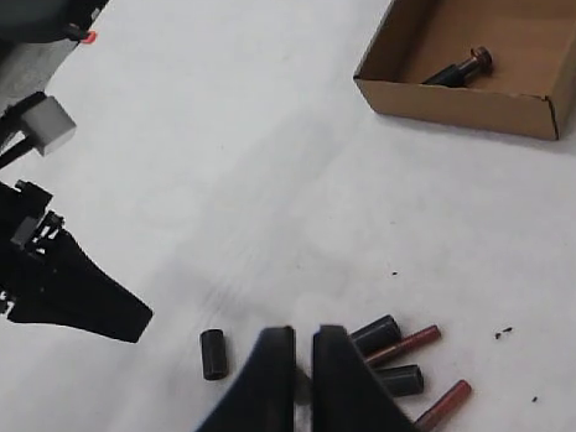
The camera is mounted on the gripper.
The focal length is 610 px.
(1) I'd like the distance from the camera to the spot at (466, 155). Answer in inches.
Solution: 18 in.
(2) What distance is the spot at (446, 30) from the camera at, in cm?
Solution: 51 cm.
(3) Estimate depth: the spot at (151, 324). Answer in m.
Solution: 0.51 m.
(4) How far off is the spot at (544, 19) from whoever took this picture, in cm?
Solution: 46 cm.
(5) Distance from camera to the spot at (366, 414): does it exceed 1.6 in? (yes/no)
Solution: Yes.
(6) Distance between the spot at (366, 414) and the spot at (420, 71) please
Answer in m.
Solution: 0.45 m.
